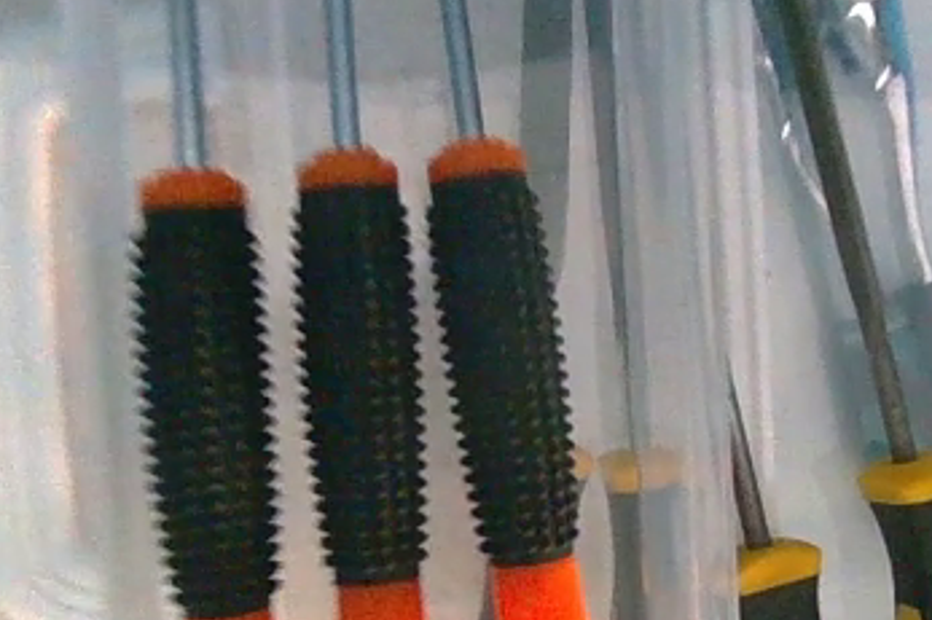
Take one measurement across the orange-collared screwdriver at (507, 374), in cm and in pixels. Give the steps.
True size ≈ 1.2 cm
Opposite edges: (452, 382), (562, 368)
Size in pixels = sqrt((562 - 452)^2 + (382 - 368)^2) = 111 px
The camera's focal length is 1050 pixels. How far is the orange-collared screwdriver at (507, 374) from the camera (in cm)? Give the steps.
Depth = focal length * true size / size in pixels = 1050 * 1.2 / 111 = 11.4 cm
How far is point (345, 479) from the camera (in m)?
0.113
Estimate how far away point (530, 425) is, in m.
0.114
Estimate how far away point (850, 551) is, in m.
0.250
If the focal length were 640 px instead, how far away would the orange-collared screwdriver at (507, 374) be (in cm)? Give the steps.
Depth = focal length * true size / size in pixels = 640 * 1.2 / 111 = 6.9 cm
